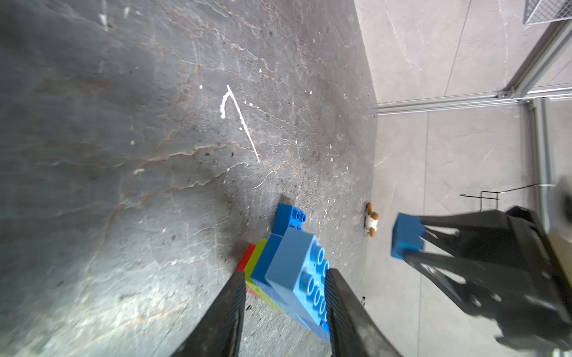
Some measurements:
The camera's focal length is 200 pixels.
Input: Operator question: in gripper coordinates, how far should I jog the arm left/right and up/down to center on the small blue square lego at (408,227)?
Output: right 4.8 in, then down 1.9 in
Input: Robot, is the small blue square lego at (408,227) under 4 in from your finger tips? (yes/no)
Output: no
